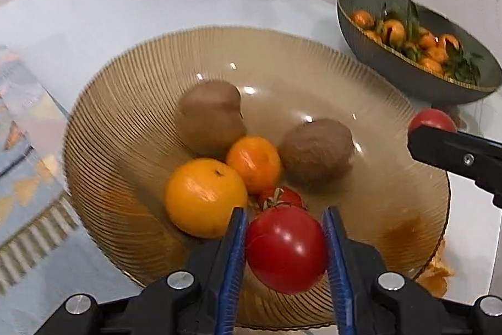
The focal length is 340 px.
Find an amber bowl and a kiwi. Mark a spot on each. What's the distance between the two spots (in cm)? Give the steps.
Amber bowl: at (123, 150), depth ≈ 24.0 cm
Kiwi: at (211, 125), depth ≈ 25.8 cm
Gap in the image plane ≈ 7.0 cm
Depth gap = 25.8 − 24.0 = 1.8 cm
Total distance = √(gap in the image plane² + depth gap²) = √(7.0² + 1.8²) = 7.2 cm
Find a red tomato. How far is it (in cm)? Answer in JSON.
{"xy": [284, 249], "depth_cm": 10.2}
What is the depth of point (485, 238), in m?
0.287
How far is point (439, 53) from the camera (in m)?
0.476
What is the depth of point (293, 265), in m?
0.101
